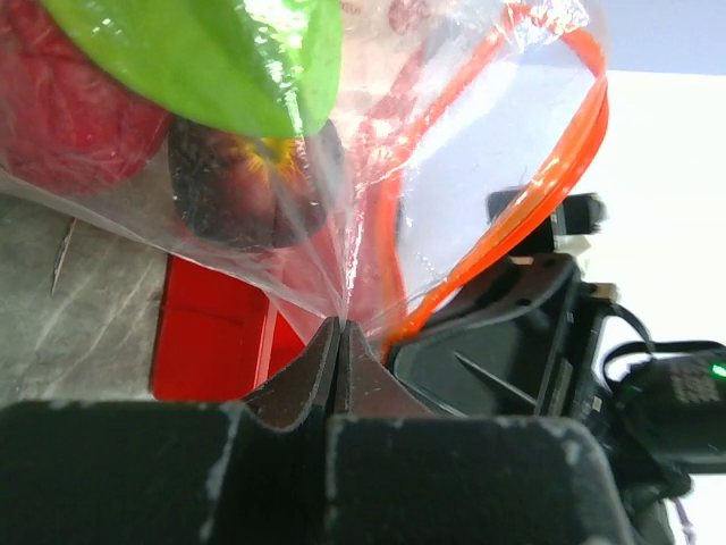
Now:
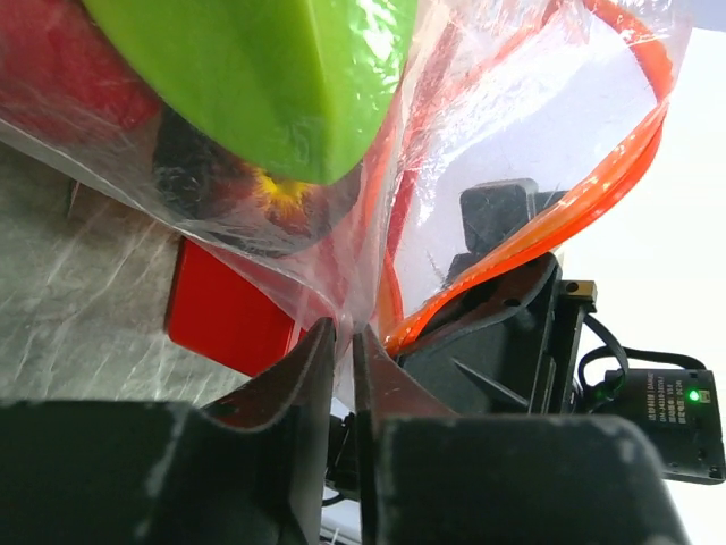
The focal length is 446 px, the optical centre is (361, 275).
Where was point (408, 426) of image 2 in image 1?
on the gripper
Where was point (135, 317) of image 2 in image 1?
[119, 378]
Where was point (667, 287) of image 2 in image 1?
[662, 314]
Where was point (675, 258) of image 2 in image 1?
[664, 284]
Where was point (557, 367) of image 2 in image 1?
moved
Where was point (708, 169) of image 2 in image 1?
[680, 197]
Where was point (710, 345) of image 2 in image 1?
hidden
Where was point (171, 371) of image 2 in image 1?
hidden
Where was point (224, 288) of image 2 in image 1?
[198, 345]
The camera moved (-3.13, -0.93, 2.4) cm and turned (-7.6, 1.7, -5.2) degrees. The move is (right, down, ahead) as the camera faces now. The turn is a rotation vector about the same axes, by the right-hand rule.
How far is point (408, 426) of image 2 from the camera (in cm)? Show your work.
Match in image 1: it moves with the camera, so can't triangulate
Depth ≈ 3.5 cm
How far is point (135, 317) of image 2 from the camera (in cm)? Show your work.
Match in image 1: (119, 378)
Lens distortion: small
Corrected for the turn = (119, 378) rotated by (7.6, -1.7, 5.2) degrees = (101, 296)
Disparity in x = 101 − 135 = -34 px
Pixels from centre = 101 − 361 = -260 px
Depth = (focal length × move right − pixels from centre × move ahead) / disparity = (446 × (-3.13) − (-260) × 2.4) / (-34) = (-1395.98 − (-624)) / (-34) = -771.98 / (-34) = 22.7 cm
